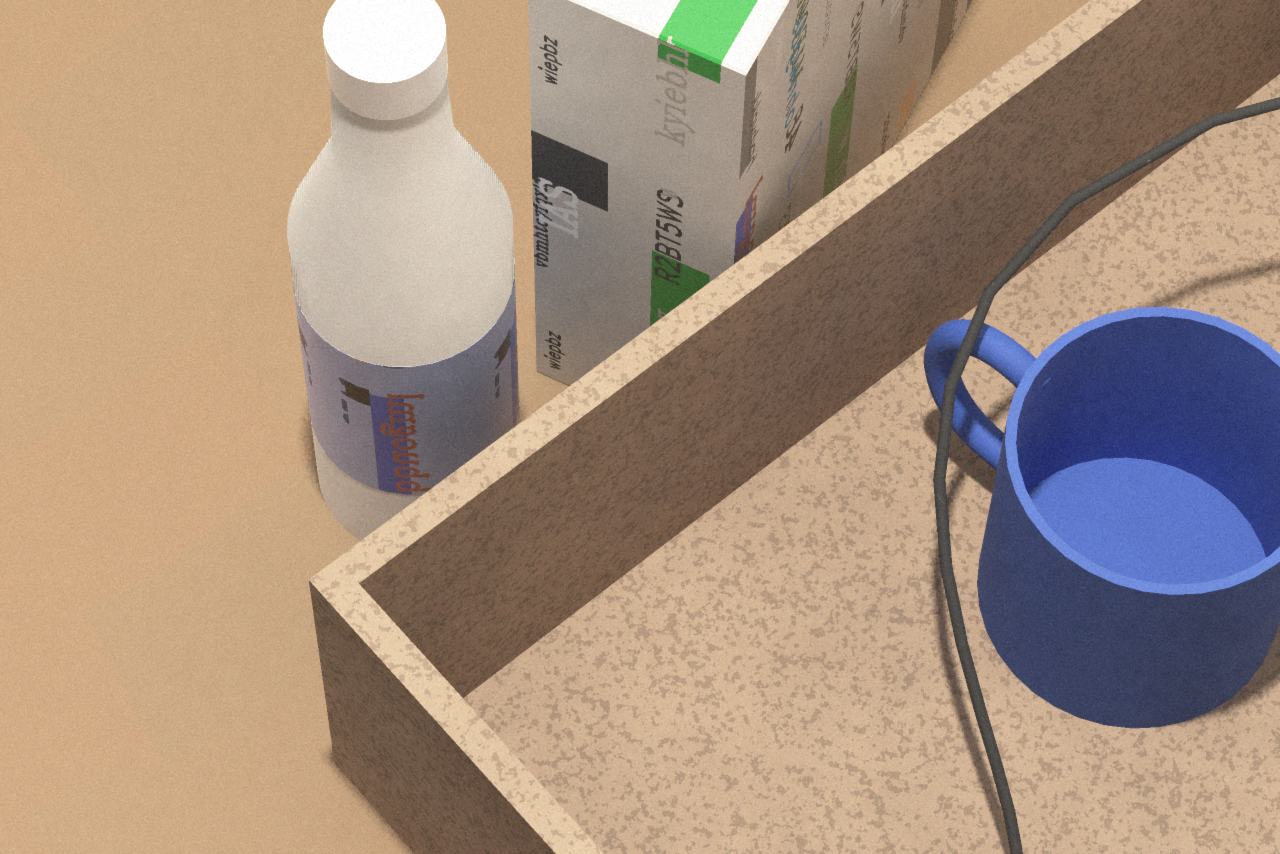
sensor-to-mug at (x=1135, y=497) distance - 117.5 cm
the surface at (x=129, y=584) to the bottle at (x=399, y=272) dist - 17.7 cm
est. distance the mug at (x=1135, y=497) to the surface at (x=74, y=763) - 31.7 cm
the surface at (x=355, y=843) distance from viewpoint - 112.9 cm
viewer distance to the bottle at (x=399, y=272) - 103.8 cm
